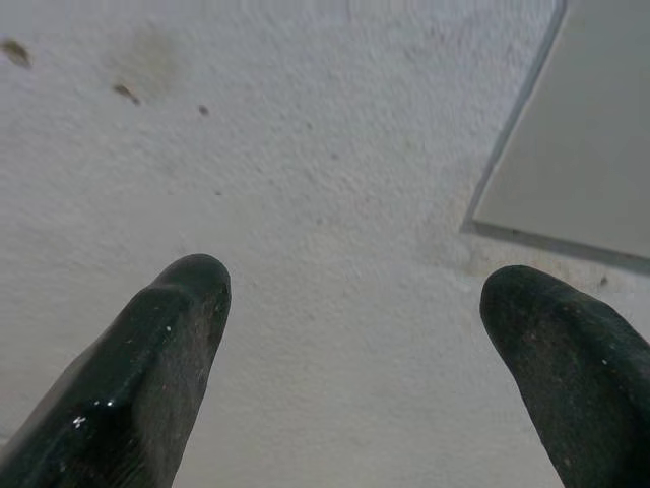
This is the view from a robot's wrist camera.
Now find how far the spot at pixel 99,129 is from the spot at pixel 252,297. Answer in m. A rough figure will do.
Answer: 0.10m.
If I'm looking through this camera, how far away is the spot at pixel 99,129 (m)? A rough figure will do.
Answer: 0.16m.
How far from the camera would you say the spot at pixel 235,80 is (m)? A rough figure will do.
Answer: 0.15m.
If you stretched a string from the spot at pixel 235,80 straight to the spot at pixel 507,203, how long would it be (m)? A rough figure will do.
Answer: 0.13m.
